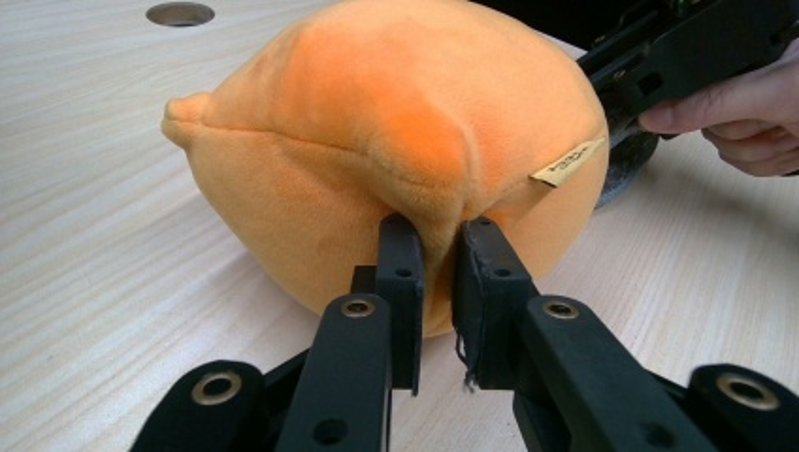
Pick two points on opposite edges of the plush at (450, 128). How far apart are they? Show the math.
Physical size ≈ 11.6 cm
Edge pixels: (253, 251), (567, 56)
Size in pixels = sqrt((567 - 253)^2 + (251 - 56)^2) = 370 px
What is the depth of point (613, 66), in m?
0.184
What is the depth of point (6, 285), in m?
0.151
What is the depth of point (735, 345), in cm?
17.9
